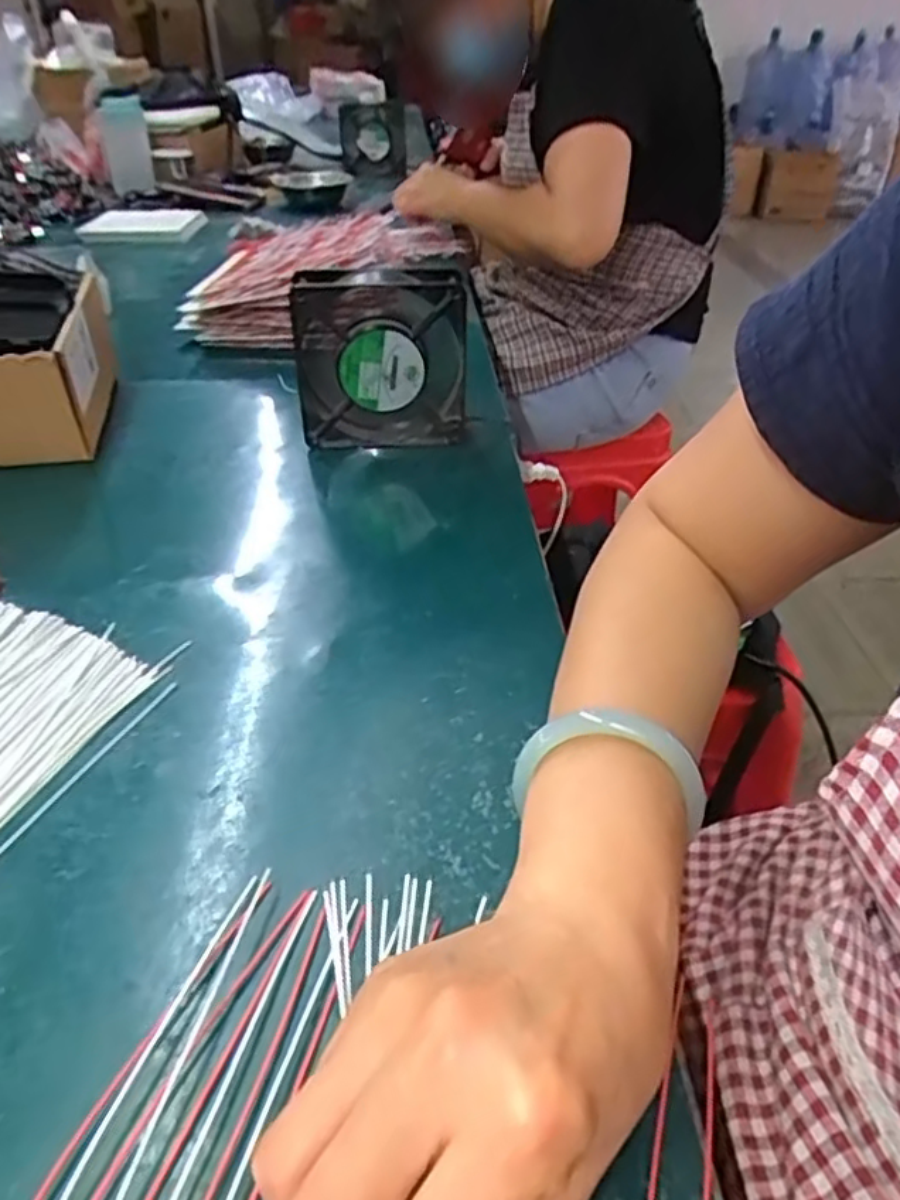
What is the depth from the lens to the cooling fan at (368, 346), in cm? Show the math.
Edge pixels: (378, 268), (378, 449)
Actual size across the line of sight ≈ 13.0 cm
Size in the image = 449 - 268 = 181 px
Focal length ≈ 810 px
Depth = focal length * actual size / size in the image = 810 * 13.0 / 181 = 58.2 cm
